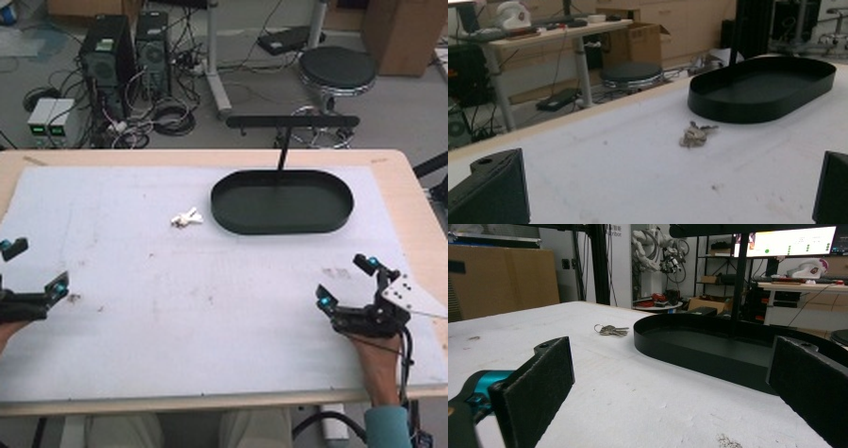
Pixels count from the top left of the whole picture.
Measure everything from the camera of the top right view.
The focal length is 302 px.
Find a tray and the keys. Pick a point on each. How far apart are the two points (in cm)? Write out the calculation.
Tray: at (761, 86), depth: about 53.2 cm
Keys: at (695, 133), depth: about 37.7 cm
Offset in the image plane: about 17.2 cm
Depth offset = 53.2 - 37.7 = 15.5 cm
Total distance = sqrt(offset in the image plane^2 + depth offset^2) = sqrt(17.2^2 + 15.5^2) = 23.2 cm
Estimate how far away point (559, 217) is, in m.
0.261
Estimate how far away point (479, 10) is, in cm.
148.8
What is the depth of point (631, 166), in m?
0.327
